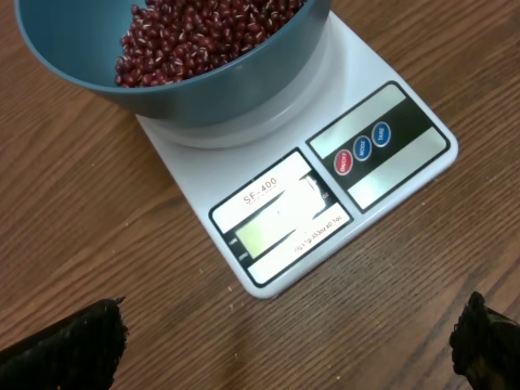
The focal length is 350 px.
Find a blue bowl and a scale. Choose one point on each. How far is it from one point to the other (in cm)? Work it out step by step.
Blue bowl: pixel (72, 28), depth ≈ 19.9 cm
Scale: pixel (293, 173), depth ≈ 21.1 cm
Difference in the image plane ≈ 15.1 cm
Depth difference = 21.1 − 19.9 = 1.2 cm
Straight-line distance = √(difference in the image plane² + depth difference²) = √(15.1² + 1.2²) = 15.1 cm
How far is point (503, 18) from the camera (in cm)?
24.4
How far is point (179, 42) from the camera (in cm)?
20.8
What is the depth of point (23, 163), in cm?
27.0
